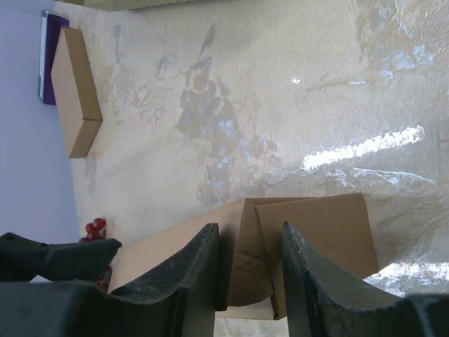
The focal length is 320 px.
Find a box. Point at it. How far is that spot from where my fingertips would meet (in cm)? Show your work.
Where the fingertips would meet: at (251, 231), depth ≈ 14.9 cm
Box: at (72, 81), depth ≈ 54.8 cm
Ahead = object depth − fingertip depth = 54.8 − 14.9 = 39.9 cm
Right of the fingertips ≈ -31.2 cm
Down from the fingertips ≈ -21.0 cm
Total distance = √(ahead² + right² + down²) = √(39.9² + (-31.2)² + (-21.0)²) = 54.8 cm
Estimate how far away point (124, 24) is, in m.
0.448
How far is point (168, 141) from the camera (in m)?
0.379
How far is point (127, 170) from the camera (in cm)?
47.8
